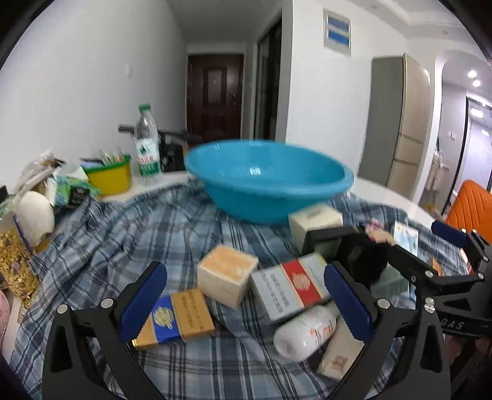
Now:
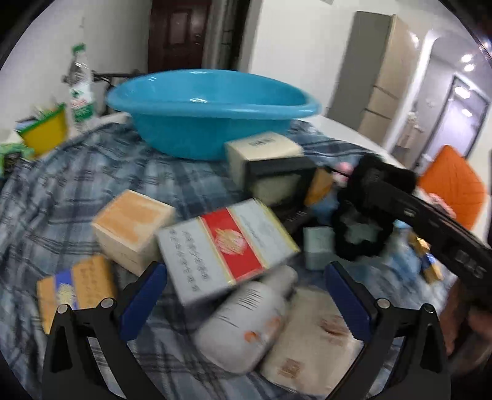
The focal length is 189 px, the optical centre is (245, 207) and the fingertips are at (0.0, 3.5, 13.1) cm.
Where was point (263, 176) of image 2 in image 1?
[319, 241]
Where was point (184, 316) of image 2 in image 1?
[261, 334]
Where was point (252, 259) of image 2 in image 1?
[314, 292]
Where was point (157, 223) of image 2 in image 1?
[251, 268]
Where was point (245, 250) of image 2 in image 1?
[310, 287]
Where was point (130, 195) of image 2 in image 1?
[224, 248]
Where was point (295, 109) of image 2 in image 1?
[337, 185]
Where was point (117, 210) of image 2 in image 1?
[217, 258]
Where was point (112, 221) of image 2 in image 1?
[215, 265]
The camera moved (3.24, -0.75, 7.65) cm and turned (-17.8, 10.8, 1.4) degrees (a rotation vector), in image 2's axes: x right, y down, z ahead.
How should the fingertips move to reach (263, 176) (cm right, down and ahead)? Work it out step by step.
Match in image 1: (319, 241)
Lens distortion: too large to triangulate
Estimated depth ≈ 14.8 cm
Right of the camera = (x - centre x) · depth / focal length = (263 - 245) · 14.8 / 189 = 1.4 cm
Down from the camera = (y - centre y) · depth / focal length = (176 - 207) · 14.8 / 189 = -2.4 cm
From the fingertips = (right, down, depth) - fingertips = (1.4, -2.4, 14.8) - (0.0, 3.5, 13.1) = (1.4, -5.9, 1.7) cm
Would the fingertips close on that exact spot? no
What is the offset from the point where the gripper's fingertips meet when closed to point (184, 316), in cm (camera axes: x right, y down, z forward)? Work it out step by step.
Match in image 1: (261, 334)
Lens distortion: too large to triangulate
Estimated depth ≈ 12.1 cm
Right of the camera ≈ -4.6 cm
Down from the camera ≈ 8.2 cm
From the fingertips = (right, down, depth) - fingertips = (-4.6, 8.2, 12.1) - (0.0, 3.5, 13.1) = (-4.6, 4.7, -1.0) cm
Would the fingertips close on that exact spot? no
